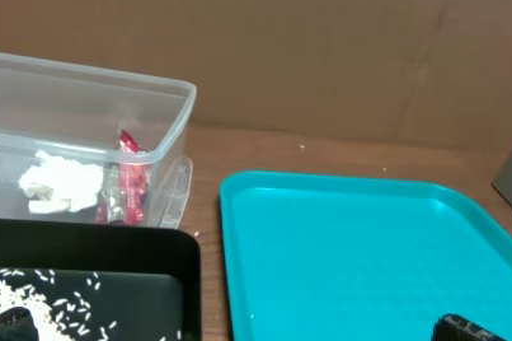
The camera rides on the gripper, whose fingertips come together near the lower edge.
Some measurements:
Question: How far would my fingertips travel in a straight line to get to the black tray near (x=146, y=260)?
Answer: About 24.4 cm straight-line.

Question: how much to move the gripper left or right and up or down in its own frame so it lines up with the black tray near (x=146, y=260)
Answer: Shift 7.1 cm to the left and 12.6 cm down.

